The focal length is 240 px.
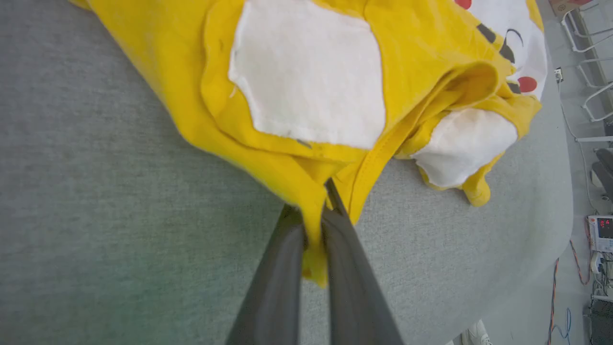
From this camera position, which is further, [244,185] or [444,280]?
[444,280]

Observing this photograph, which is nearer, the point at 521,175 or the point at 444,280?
the point at 444,280

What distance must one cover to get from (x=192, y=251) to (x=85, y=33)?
0.313ft

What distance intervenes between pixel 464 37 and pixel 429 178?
9.0 cm

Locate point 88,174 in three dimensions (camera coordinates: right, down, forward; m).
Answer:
(-0.080, 0.004, 0.084)

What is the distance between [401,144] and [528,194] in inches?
10.00

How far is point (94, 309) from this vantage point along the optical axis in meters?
0.084

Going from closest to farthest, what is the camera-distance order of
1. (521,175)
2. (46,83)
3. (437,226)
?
1. (46,83)
2. (437,226)
3. (521,175)

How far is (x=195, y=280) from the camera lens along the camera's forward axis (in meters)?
0.100

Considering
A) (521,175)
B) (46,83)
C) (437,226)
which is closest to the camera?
(46,83)

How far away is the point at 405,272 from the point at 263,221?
11.1 centimetres

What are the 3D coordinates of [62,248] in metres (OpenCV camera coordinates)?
(-0.088, 0.031, 0.080)

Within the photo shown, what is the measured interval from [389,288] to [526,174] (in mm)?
245

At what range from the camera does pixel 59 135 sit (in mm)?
80

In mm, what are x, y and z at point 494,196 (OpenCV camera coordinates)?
(186, 33, 225)

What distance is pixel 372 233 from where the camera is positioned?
14.6 centimetres

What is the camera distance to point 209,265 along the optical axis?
103mm

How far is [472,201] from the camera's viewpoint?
0.189 meters

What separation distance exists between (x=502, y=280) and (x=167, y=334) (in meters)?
0.296

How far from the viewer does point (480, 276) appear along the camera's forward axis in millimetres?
207

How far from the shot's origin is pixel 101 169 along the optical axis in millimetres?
86

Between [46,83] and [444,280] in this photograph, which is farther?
[444,280]

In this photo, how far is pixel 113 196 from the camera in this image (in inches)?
3.43
